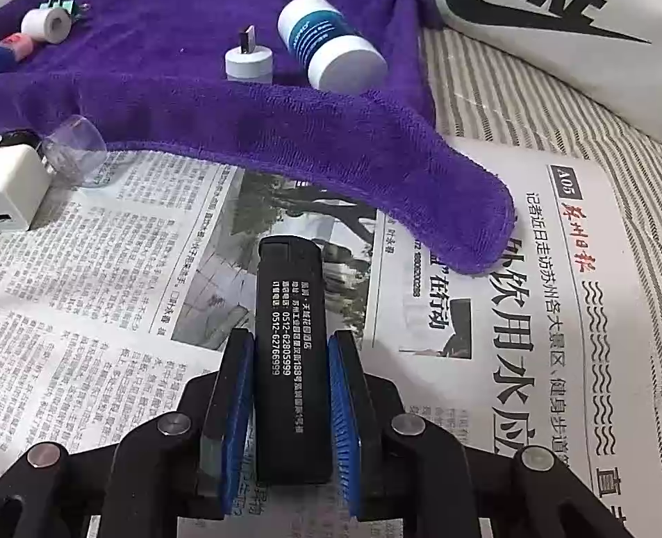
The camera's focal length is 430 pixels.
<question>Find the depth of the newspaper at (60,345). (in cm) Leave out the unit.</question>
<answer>12</answer>
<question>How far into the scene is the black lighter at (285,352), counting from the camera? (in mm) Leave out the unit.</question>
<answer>117</answer>
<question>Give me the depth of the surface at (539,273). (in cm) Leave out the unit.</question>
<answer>15</answer>
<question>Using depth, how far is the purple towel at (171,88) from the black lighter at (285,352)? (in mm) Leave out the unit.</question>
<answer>111</answer>
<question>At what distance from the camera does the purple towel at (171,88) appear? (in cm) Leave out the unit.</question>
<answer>15</answer>
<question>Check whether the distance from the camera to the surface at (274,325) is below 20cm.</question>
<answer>yes</answer>
